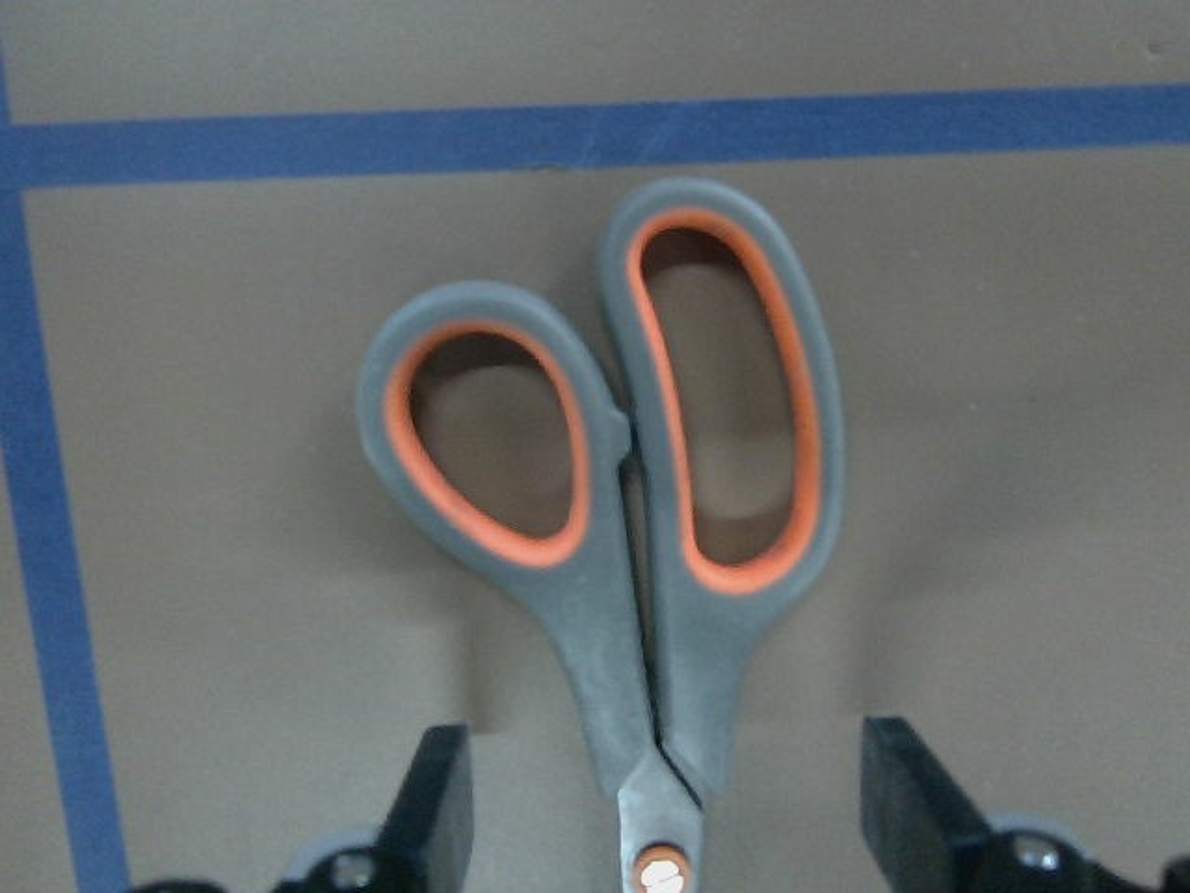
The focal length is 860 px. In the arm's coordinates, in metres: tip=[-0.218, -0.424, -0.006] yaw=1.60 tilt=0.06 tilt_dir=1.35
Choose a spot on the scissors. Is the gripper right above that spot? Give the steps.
Scissors: pixel (659, 726)
Spot straight below the gripper: (663, 760)
Gap right in the picture ≈ -0.001 m
Gap up in the picture ≈ 0.009 m
Picture right, in the arm's axes = (cos(yaw), sin(yaw)) = (cos(1.60), sin(1.60)) = (-0.029, 1.000)
Picture up, in the arm's axes = (-sin(yaw), cos(yaw)) = (-1.000, -0.029)
Move = gap right · picture right + gap up · picture up = -0.001 · (-0.029, 1.000) + 0.009 · (-1.000, -0.029) = (-0.009, -0.001) m
Goal = tip + move = (-0.218, -0.424) + (-0.009, -0.001) = (-0.227, -0.425) m
Length of the move = √((-0.009)² + (-0.001)²) = 0.009 m
Lined up (within 0.02 m)? 0.009 < 0.02, so yes
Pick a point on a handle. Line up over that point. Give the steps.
Handle: pixel (713, 605)
Spot straight below the gripper: (663, 760)
Gap right in the picture ≈ 0.008 m
Gap up in the picture ≈ 0.032 m
Picture right, in the arm's axes = (cos(yaw), sin(yaw)) = (cos(1.60), sin(1.60)) = (-0.029, 1.000)
Picture up, in the arm's axes = (-sin(yaw), cos(yaw)) = (-1.000, -0.029)
Move = gap right · picture right + gap up · picture up = 0.008 · (-0.029, 1.000) + 0.032 · (-1.000, -0.029) = (-0.032, 0.007) m
Goal = tip + move = (-0.218, -0.424) + (-0.032, 0.007) = (-0.250, -0.417) m
Length of the move = √((-0.032)² + 0.007²) = 0.033 m
Already lined up (within 0.02 m)? 0.033 ≥ 0.02, so no
